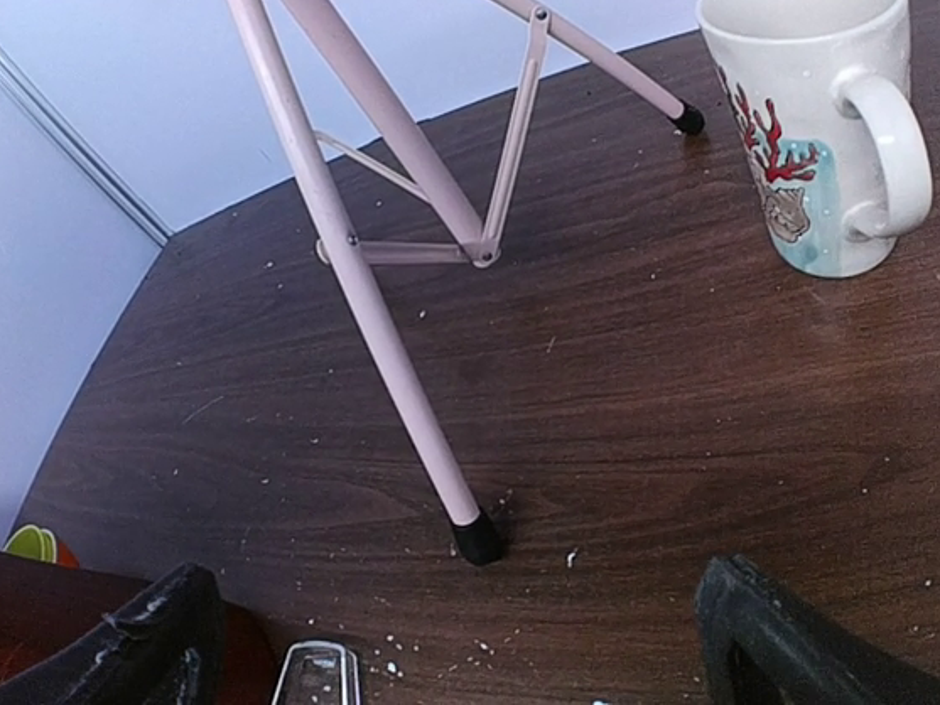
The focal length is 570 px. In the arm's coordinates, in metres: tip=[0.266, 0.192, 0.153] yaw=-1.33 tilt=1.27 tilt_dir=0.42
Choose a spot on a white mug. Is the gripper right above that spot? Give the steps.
White mug: pixel (783, 17)
Going straight down, the gripper lands at: (649, 675)
Gap right in the image ~ 0.159 m
Gap up in the image ~ 0.215 m
Image right, in the arm's axes = (cos(yaw), sin(yaw)) = (cos(-1.33), sin(-1.33)) = (0.238, -0.971)
Image up, in the arm's axes = (-sin(yaw), cos(yaw)) = (0.971, 0.238)
Move = gap right * image right + gap up * image up = 0.159 * (0.238, -0.971) + 0.215 * (0.971, 0.238) = (0.247, -0.103) m
Target = tip + move = (0.266, 0.192) + (0.247, -0.103) = (0.513, 0.089) m
Length of the move = sqrt(0.247**2 + (-0.103)**2) = 0.268 m
Lined up (within 0.02 m)? 0.268 >= 0.02, so no
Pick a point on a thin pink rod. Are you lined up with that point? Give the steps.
Thin pink rod: pixel (520, 0)
Going straight down, the gripper lands at: (649, 675)
Gap right in the image ~ 0.046 m (measured in the arm's xy plane; from this camera angle, the point appears left of the landing spot)
Gap up in the image ~ 0.280 m
Image right, in the arm's axes = (cos(yaw), sin(yaw)) = (cos(-1.33), sin(-1.33)) = (0.238, -0.971)
Image up, in the arm's axes = (-sin(yaw), cos(yaw)) = (0.971, 0.238)
Move = gap right * image right + gap up * image up = 0.046 * (0.238, -0.971) + 0.280 * (0.971, 0.238) = (0.283, 0.022) m
Target = tip + move = (0.266, 0.192) + (0.283, 0.022) = (0.549, 0.214) m
Length of the move = sqrt(0.283**2 + 0.022**2) = 0.284 m
Lined up (within 0.02 m)? 0.284 >= 0.02, so no
